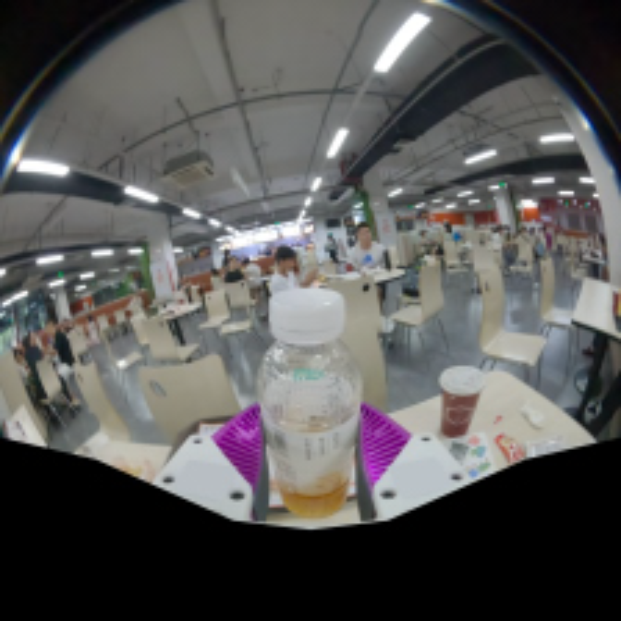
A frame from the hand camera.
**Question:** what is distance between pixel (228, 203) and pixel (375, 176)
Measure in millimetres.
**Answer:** Approximately 4719 millimetres

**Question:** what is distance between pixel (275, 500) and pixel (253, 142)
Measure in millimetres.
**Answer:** Approximately 5351 millimetres

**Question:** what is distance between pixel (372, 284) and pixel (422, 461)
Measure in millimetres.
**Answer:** Approximately 1705 millimetres

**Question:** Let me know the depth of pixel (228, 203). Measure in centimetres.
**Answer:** Approximately 702.7 centimetres

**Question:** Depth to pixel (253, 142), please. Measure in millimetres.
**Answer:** Approximately 3982 millimetres

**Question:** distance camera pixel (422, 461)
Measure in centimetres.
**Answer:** Approximately 7.2 centimetres

